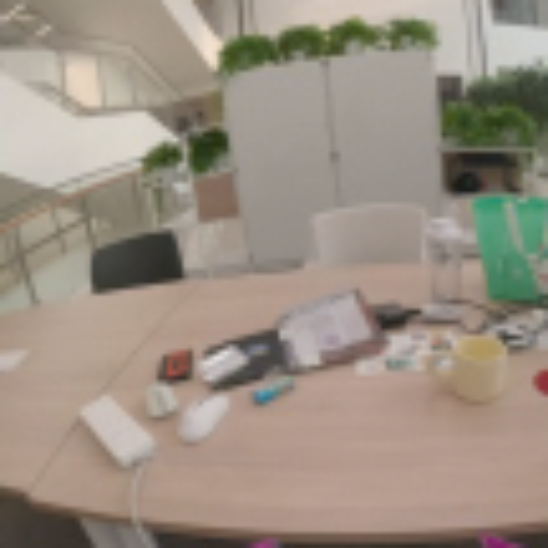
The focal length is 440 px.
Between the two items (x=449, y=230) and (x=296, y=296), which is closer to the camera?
(x=449, y=230)

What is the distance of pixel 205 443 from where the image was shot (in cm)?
71.3

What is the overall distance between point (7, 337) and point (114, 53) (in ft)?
17.475

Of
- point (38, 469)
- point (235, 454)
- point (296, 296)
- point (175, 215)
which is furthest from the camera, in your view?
point (175, 215)

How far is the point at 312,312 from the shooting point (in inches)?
41.54

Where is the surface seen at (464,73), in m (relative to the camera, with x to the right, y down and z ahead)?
(2.897, -3.564, 6.458)

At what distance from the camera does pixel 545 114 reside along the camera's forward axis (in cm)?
430.5

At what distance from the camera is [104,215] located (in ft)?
16.619

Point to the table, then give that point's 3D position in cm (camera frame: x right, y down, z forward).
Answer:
[367, 494], at (12.0, 29.6, 53.6)

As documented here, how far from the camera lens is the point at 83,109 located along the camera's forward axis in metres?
4.754

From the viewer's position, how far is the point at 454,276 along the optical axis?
1002 mm

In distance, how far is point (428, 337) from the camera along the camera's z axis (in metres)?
0.903

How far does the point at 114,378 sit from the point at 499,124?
3.224 metres

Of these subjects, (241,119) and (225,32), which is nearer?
(241,119)

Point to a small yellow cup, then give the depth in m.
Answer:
[474,367], 0.655 m

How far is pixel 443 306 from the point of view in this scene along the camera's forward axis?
995 millimetres

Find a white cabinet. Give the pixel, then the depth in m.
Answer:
(332, 154), 3.320 m

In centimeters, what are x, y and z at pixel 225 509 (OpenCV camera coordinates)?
(-8.2, 32.4, 56.3)

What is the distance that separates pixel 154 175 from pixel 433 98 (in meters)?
2.322

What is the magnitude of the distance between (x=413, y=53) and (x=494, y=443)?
3118 mm
